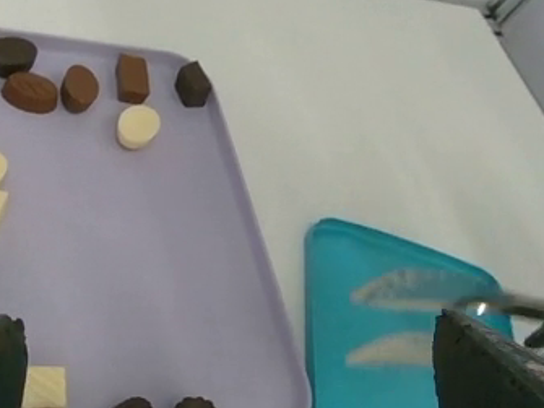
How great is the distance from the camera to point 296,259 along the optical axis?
1.667 ft

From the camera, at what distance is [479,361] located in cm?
12.1

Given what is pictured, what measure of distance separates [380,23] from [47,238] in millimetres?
468

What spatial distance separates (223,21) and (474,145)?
278 millimetres

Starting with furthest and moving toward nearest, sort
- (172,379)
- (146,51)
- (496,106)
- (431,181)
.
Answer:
(496,106), (431,181), (146,51), (172,379)

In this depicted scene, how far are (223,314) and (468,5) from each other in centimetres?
64.3

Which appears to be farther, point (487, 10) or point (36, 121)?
point (487, 10)

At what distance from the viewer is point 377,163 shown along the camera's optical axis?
0.619m

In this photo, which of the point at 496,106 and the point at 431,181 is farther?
the point at 496,106

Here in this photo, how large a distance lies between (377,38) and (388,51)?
0.060 feet

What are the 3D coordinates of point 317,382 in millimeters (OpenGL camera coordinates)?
(29, -116, -452)

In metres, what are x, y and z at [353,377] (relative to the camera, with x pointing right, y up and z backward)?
(0.054, -0.117, -0.469)

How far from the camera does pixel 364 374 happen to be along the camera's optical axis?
1.560 ft

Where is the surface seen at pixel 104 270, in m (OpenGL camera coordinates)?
(-0.102, -0.041, -0.422)

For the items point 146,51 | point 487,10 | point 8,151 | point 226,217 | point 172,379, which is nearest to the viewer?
point 172,379

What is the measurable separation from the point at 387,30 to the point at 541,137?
20.8 centimetres

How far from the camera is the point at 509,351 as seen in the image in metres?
0.116

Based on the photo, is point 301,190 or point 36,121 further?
point 301,190

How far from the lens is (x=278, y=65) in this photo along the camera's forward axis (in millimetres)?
625

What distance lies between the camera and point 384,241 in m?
0.559

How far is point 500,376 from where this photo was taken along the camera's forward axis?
4.38 inches

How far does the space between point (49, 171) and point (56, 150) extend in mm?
19

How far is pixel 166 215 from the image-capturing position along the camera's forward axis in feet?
1.540
